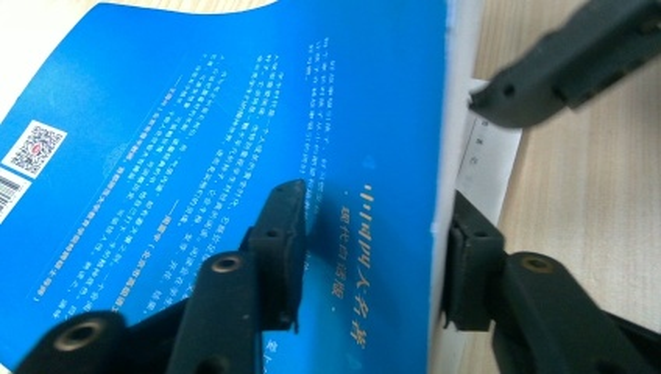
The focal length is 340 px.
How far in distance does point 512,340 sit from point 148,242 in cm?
13.0

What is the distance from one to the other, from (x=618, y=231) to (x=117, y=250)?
0.635 feet

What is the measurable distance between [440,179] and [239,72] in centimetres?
12.5

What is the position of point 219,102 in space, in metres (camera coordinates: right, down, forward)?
(-0.052, -0.040, 0.159)

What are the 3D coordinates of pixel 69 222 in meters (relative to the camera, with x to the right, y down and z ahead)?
(-0.116, 0.016, 0.149)

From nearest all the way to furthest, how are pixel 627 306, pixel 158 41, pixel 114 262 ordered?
pixel 627 306
pixel 114 262
pixel 158 41

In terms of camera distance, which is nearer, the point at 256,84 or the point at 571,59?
the point at 571,59

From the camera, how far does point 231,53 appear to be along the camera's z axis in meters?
0.17

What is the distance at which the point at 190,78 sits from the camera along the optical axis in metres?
0.17

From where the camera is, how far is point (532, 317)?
0.179 ft

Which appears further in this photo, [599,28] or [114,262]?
[114,262]

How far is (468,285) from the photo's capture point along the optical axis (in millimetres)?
72

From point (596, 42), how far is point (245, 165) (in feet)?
0.39

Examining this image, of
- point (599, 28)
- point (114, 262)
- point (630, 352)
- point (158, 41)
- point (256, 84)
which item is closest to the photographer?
point (630, 352)

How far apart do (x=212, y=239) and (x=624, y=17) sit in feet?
0.42

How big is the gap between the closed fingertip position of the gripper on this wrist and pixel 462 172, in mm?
57

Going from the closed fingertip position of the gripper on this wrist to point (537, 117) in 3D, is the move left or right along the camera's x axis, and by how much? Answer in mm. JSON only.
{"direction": "right", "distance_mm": 46}

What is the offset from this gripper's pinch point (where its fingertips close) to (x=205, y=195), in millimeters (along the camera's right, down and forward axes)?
(-62, -3, 27)

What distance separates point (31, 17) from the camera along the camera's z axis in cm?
28.1

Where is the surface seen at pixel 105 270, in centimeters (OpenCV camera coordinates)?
(-9.0, 3.4, 13.5)

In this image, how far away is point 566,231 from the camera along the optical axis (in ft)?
0.41

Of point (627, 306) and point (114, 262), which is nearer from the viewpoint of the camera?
point (627, 306)

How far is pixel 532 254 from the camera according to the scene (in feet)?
0.23

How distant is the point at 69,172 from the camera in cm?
16.1

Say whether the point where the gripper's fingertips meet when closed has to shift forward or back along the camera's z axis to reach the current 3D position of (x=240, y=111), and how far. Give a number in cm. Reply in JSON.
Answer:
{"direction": "forward", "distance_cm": 4.2}

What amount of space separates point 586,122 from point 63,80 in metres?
0.26

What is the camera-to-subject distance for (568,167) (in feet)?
0.44
